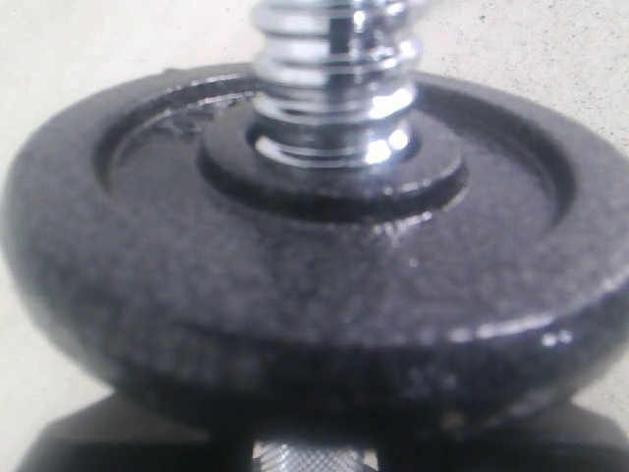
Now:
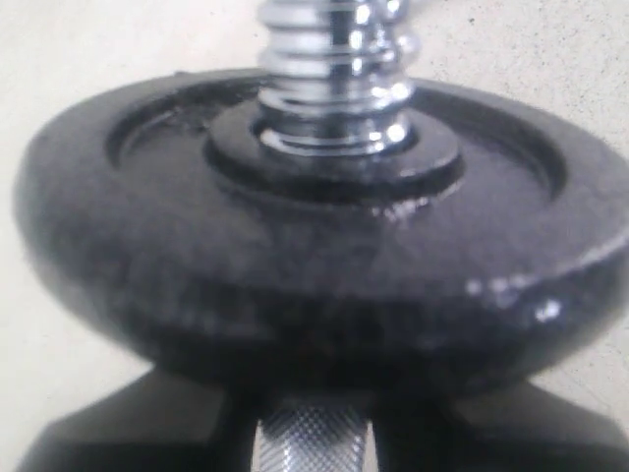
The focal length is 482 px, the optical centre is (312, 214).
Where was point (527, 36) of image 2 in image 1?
[537, 34]
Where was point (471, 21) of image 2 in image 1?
[482, 18]
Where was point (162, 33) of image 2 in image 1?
[179, 30]
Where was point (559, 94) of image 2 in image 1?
[568, 91]
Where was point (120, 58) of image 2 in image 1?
[138, 54]
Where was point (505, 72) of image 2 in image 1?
[515, 68]
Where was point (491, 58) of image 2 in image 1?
[502, 55]
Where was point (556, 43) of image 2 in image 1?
[566, 41]
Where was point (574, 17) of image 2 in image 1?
[584, 14]
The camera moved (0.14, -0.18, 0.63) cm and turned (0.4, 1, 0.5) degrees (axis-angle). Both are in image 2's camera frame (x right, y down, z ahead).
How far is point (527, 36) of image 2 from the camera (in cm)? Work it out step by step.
Match in image 1: (537, 34)
Lens distortion: small
With the camera's turn undone = (537, 34) rotated by (-0.4, -1, -0.5) degrees = (525, 37)
Parallax in x = 525 − 527 = -2 px, too small to triangulate
Depth ≈ 23.1 cm
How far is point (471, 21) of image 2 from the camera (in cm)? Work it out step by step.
Match in image 1: (482, 18)
Lens distortion: small
With the camera's turn undone = (482, 18) rotated by (-0.4, -1, -0.5) degrees = (470, 22)
Parallax in x = 470 − 471 = -1 px, too small to triangulate
Depth ≈ 23.9 cm
